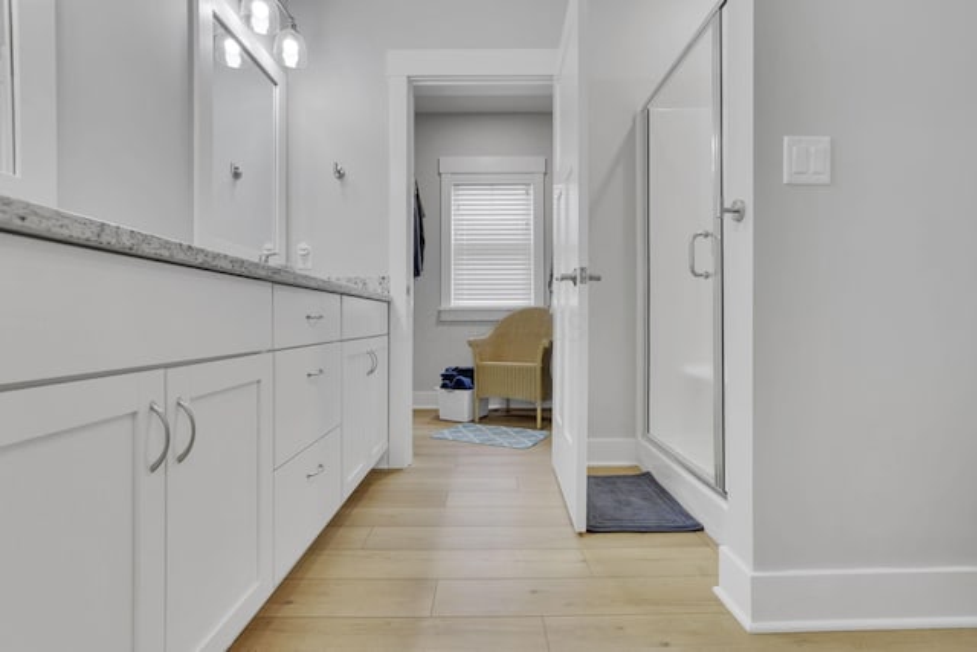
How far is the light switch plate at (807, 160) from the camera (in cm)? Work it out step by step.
Edge pixels: (807, 135), (807, 184)
Physical size ≈ 11.6 cm
Size in the image = 184 − 135 = 49 px
Focal length ≈ 520 px
Distance = focal length × physical size ÷ size in the image = 520 × 11.6 ÷ 49 = 123.1 cm
